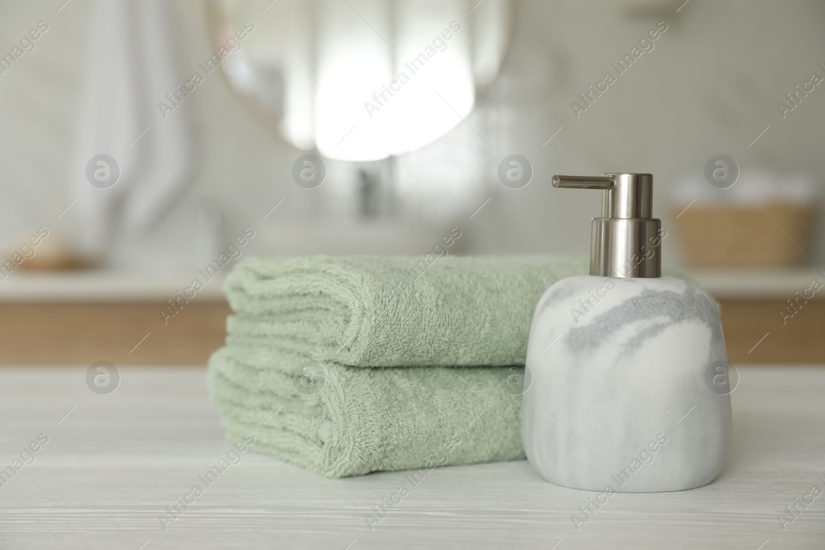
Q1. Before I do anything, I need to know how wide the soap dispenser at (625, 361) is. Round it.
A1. To grasp the soap dispenser at (625, 361), the gripper must open about 10 cm.

